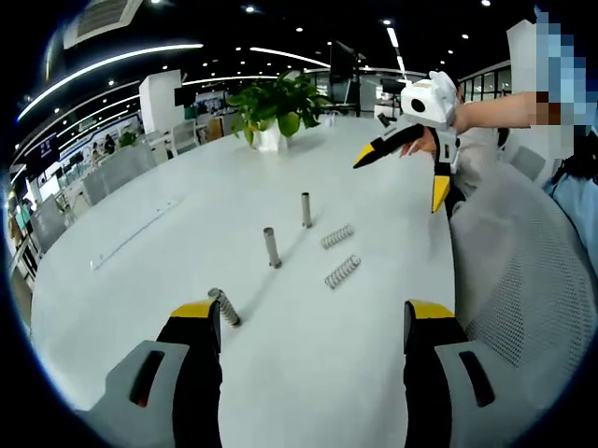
camera-to-spot at pixel [358, 367] distance (cm)	14.0
direct distance the spot at pixel [358, 367]–the spot at pixel [293, 56] (cm)	687.4
real distance the spot at pixel [307, 96] to the spot at pixel [442, 241] (cm)	59.6
the spot at pixel [307, 96] z distance from camera (cm)	58.3
farther from lens, the spot at pixel [442, 241] or the spot at pixel [212, 107]	spot at pixel [212, 107]
Euclidean the spot at pixel [212, 107]–the spot at pixel [179, 110] (cm)	108.4
measured depth of the spot at pixel [293, 56] (cm)	461.5
camera depth of the spot at pixel [179, 110] (cm)	405.7
